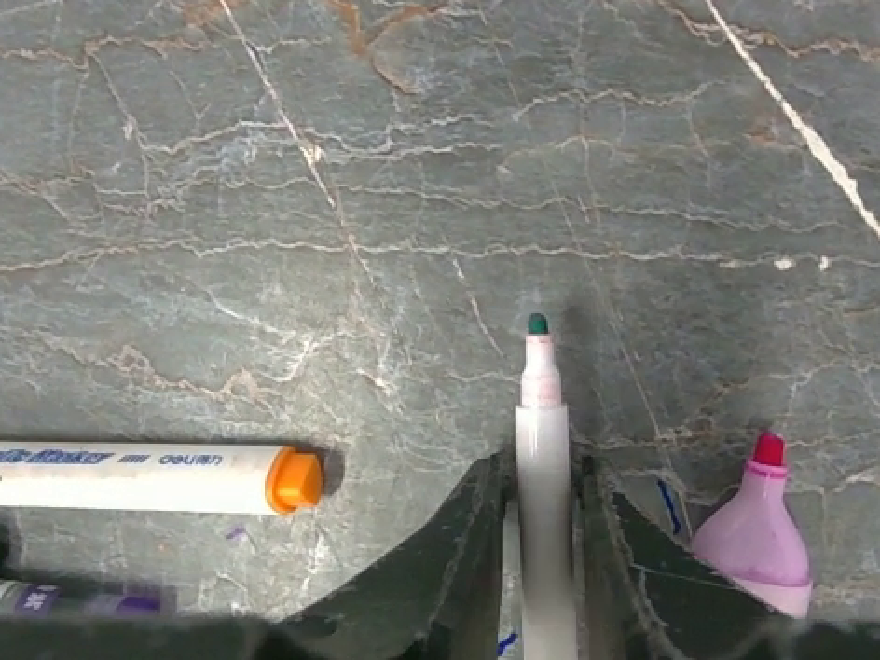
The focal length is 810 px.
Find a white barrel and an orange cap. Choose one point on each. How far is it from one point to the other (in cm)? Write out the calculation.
White barrel: pixel (13, 474), depth ≈ 15.1 cm
Orange cap: pixel (295, 481), depth ≈ 14.8 cm
Difference in the image plane ≈ 5.5 cm
Depth difference = 15.1 − 14.8 = 0.3 cm
Straight-line distance = √(difference in the image plane² + depth difference²) = √(5.5² + 0.3²) = 5.5 cm
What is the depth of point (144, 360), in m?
0.158
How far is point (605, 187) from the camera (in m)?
0.146
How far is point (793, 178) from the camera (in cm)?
14.4
